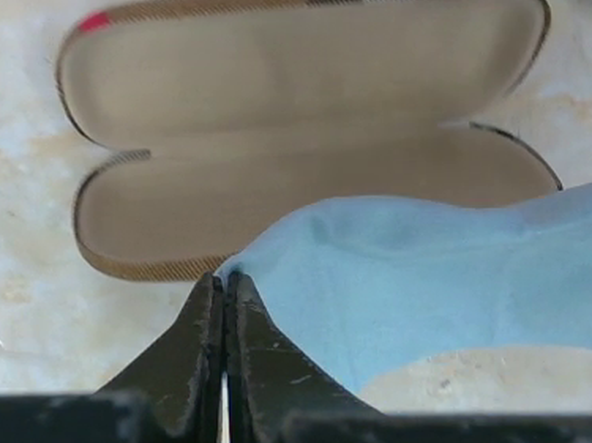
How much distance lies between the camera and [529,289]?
16.4 cm

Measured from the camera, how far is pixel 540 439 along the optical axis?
1.35 inches

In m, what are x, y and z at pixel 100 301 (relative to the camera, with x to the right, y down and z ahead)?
(-0.074, 0.031, 0.228)

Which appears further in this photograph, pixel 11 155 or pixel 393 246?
pixel 11 155

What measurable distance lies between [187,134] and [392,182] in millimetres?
77

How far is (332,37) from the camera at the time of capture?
0.194 meters

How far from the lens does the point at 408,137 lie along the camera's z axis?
0.243m

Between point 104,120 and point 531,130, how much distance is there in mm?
165

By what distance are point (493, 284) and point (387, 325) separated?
1.12 inches

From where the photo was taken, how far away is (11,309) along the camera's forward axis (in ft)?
0.727

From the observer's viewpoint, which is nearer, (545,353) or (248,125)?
(248,125)

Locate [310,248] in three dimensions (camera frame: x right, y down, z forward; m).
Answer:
(0.003, 0.007, 0.152)

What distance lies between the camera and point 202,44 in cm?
18.5

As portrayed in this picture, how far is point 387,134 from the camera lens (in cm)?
24.2

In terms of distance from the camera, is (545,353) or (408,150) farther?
(545,353)

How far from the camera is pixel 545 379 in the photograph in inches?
10.35

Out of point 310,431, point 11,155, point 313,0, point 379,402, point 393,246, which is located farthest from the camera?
point 379,402

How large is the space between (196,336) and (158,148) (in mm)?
139

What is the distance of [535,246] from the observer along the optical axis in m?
0.159

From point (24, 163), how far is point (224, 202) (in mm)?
77

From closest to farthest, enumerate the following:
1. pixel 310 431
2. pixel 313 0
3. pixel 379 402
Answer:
1. pixel 310 431
2. pixel 313 0
3. pixel 379 402

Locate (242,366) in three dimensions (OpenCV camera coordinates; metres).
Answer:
(-0.008, 0.021, 0.090)

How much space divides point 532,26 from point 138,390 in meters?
0.180
